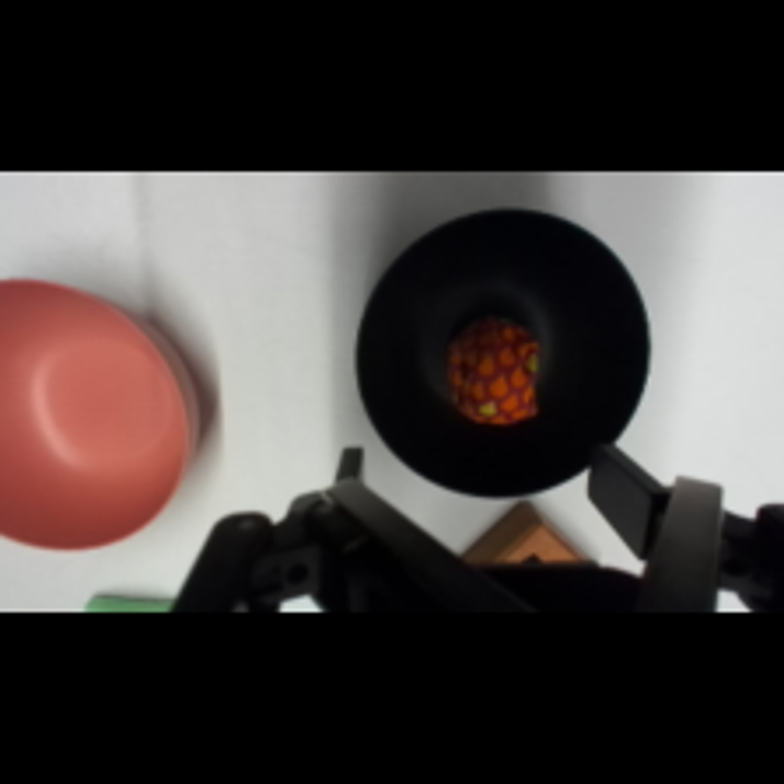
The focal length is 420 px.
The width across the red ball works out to 5.8 cm.
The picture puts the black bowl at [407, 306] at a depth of 29.6 cm.
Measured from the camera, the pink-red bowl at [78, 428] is 32.3 cm away.
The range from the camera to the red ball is 28.1 cm.
